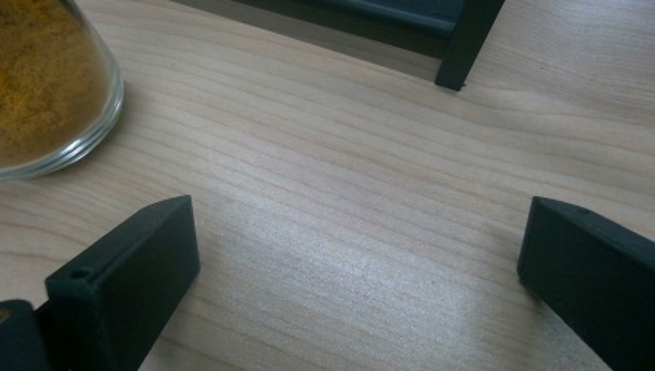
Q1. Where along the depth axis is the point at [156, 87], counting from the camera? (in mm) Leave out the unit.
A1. 96

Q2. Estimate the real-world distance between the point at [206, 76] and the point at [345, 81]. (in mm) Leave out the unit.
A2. 41

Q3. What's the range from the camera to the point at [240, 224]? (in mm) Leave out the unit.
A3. 78

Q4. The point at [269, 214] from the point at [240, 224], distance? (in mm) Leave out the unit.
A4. 7

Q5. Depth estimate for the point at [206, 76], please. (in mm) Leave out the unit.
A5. 98

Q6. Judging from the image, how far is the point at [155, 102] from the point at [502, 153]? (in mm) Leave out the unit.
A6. 95

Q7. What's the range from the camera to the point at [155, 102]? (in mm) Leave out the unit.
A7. 94

